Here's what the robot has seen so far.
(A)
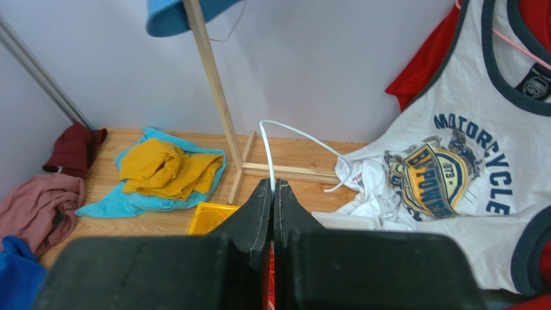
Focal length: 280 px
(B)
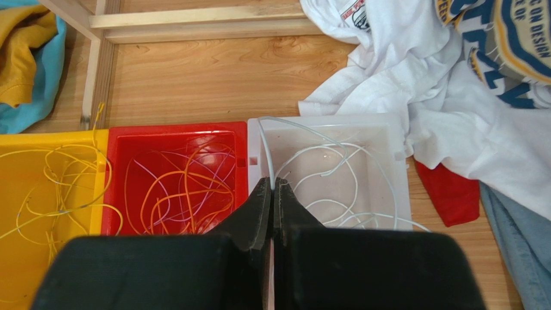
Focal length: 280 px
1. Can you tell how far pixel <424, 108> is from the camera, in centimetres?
24.3 cm
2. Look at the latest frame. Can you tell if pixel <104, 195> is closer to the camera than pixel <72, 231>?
yes
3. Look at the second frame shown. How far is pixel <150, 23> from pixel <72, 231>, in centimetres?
24.0 cm
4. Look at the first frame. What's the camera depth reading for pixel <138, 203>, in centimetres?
65.0 cm
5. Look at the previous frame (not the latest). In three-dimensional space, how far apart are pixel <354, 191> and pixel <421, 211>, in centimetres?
18.7 cm
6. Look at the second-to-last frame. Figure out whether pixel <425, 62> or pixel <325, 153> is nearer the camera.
pixel <425, 62>
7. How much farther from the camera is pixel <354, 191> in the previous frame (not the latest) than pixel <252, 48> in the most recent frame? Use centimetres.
35.0 cm
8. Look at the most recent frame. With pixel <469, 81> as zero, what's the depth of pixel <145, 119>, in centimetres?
9.0 cm
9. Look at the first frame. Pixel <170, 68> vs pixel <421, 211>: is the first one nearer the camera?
no
